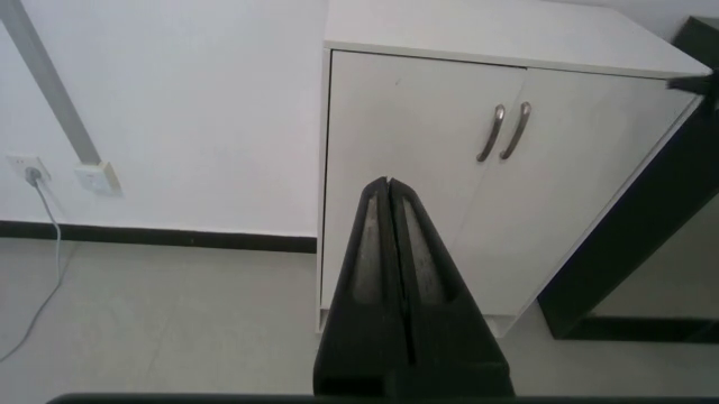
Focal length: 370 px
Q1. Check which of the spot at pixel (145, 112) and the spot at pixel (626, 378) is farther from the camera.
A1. the spot at pixel (626, 378)

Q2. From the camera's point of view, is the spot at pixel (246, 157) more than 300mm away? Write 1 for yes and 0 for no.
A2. 1

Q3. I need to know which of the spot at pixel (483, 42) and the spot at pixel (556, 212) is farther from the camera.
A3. The spot at pixel (556, 212), it's more distant.

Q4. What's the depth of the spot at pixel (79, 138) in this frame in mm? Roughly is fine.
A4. Roughly 636mm.

